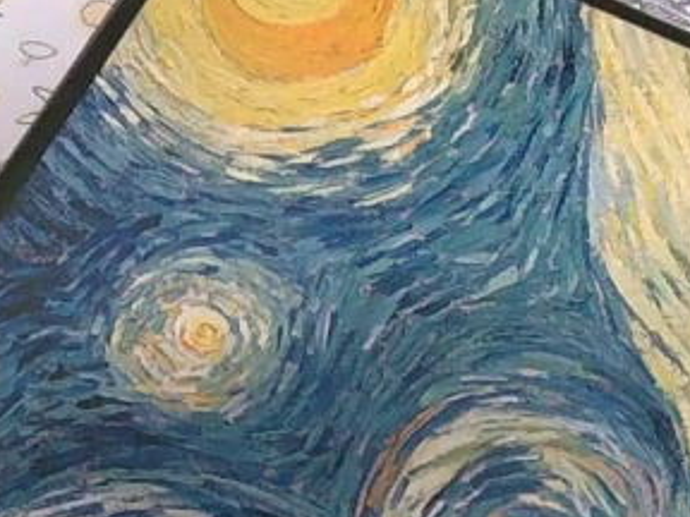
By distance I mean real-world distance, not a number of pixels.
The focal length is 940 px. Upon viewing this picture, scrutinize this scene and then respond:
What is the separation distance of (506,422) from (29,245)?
0.060 metres

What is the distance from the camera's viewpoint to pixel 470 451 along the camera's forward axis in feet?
0.352

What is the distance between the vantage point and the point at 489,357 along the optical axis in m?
0.113

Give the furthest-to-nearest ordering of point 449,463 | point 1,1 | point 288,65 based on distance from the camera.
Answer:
1. point 1,1
2. point 288,65
3. point 449,463

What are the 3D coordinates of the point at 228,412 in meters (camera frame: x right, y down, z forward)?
(-0.013, 0.018, 0.104)

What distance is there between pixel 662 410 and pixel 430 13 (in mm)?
61

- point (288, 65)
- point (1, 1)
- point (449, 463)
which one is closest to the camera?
point (449, 463)

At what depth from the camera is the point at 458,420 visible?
0.109 m

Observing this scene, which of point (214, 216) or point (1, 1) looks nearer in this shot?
point (214, 216)

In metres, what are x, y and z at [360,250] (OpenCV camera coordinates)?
(0.002, -0.001, 0.116)

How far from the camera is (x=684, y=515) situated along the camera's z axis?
10.8 cm

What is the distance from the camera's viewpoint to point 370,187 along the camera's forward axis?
0.120m

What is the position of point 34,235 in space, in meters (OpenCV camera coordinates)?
(-0.037, -0.003, 0.110)

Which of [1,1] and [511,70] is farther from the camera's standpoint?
[1,1]

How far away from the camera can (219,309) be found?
0.110 m

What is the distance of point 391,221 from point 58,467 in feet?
0.165

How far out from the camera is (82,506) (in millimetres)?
97

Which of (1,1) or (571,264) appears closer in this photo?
(571,264)

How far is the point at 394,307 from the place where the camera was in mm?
114

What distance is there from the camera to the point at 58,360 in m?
0.103

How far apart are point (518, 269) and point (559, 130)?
0.021 m

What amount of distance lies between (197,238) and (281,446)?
0.028m
